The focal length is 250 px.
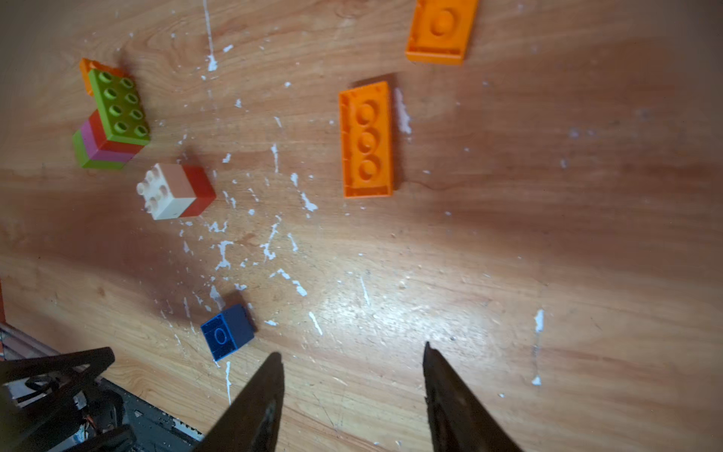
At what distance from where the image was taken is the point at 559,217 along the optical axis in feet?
0.441

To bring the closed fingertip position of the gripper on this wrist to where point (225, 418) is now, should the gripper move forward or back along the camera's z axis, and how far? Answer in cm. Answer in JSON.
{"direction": "back", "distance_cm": 3.0}

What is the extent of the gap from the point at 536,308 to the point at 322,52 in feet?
0.667

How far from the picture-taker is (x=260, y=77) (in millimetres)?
201

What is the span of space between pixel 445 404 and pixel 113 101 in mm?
343

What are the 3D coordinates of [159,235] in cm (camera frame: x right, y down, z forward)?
(-20.6, 1.6, 26.9)

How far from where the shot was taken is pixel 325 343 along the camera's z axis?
7.85 inches

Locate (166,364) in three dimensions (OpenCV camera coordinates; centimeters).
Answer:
(-21.2, 15.2, 28.5)

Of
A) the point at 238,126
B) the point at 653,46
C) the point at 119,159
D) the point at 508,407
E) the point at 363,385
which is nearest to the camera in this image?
the point at 653,46

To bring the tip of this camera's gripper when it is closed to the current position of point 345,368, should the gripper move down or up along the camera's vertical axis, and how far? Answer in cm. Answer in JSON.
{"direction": "down", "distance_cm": 5.6}

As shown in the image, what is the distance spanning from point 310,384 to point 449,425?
162 millimetres

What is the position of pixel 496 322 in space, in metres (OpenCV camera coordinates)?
(0.085, 0.057, 0.151)

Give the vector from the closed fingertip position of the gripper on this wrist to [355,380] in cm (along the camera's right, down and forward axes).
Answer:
(0.1, 6.3, 9.7)

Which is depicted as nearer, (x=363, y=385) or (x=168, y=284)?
(x=363, y=385)

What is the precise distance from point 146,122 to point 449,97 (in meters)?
0.294

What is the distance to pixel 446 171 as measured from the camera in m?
0.154

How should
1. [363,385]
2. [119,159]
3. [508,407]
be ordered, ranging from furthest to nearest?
1. [119,159]
2. [363,385]
3. [508,407]

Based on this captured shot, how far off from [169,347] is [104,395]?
0.543ft

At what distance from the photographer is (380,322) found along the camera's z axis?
0.588ft

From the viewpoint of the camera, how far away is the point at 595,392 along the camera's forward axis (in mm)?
135

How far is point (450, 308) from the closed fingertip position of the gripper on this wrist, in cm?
8.9

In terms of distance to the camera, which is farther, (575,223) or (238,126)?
(238,126)

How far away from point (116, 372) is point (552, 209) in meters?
0.497

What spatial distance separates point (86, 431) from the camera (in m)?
0.352

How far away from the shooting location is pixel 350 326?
7.44 inches

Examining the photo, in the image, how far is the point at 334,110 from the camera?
17.9cm

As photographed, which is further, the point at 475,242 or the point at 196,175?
the point at 196,175
